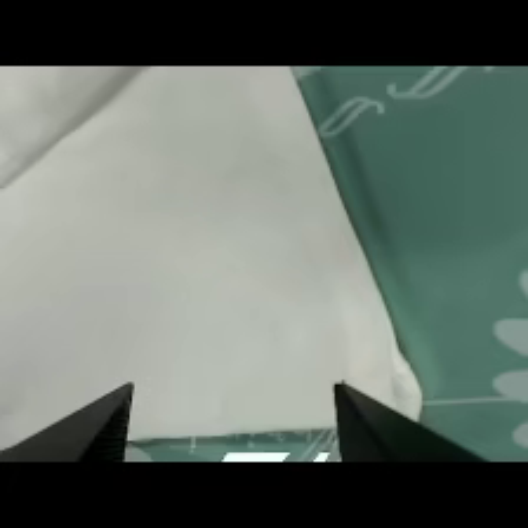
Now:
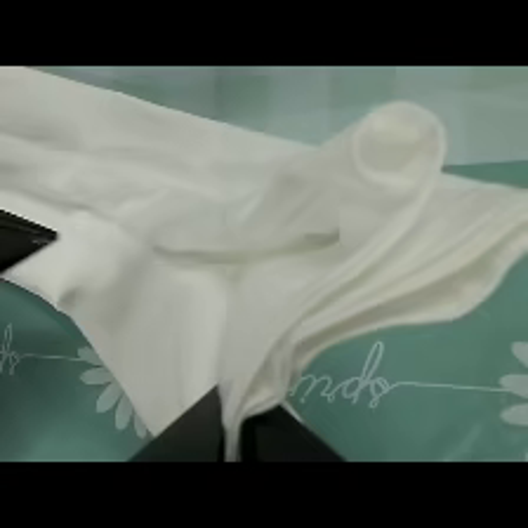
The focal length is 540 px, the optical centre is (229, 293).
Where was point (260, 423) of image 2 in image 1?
on the gripper
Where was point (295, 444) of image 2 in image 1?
on the gripper
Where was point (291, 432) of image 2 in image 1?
on the gripper
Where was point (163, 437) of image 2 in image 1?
on the gripper
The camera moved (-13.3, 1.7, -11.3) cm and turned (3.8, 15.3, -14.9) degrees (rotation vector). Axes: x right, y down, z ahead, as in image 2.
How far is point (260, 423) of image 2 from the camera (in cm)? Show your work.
Match in image 1: it moves with the camera, so can't triangulate
Depth ≈ 15.9 cm
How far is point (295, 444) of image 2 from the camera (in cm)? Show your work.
Match in image 1: it moves with the camera, so can't triangulate
Depth ≈ 14.1 cm
